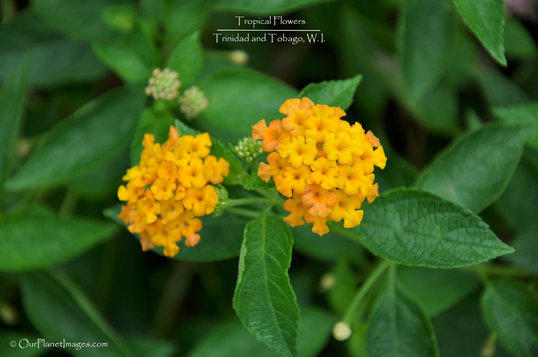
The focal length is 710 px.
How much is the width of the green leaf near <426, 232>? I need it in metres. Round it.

about 0.02 metres

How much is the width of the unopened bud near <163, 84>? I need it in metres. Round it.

about 0.01 metres

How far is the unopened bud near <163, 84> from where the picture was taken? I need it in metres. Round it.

about 0.21 metres

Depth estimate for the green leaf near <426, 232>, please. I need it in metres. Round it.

about 0.18 metres

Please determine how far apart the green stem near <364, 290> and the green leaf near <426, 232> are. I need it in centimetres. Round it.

about 3 centimetres

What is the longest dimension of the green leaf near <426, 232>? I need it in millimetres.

about 39 millimetres

